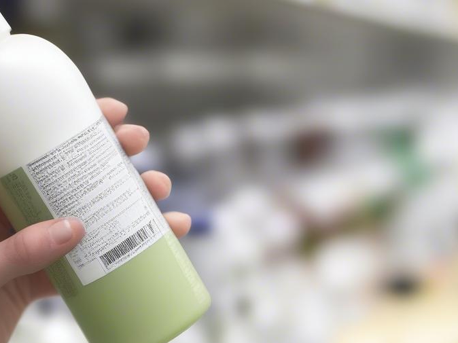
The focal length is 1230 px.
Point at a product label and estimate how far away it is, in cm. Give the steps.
Location: (91, 200)
Edge pixels: (47, 152), (138, 253)
Size in the image = √((138 − 47)² + (253 − 152)²) = 136 px
Physical size ≈ 6.4 cm
Distance = focal length × physical size ÷ size in the image = 1230 × 6.4 ÷ 136 = 57.9 cm
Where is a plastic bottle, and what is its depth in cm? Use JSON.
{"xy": [66, 178], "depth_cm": 56.9}
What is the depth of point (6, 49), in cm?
57.0
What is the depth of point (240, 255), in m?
0.93
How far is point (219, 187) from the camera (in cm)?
106.6
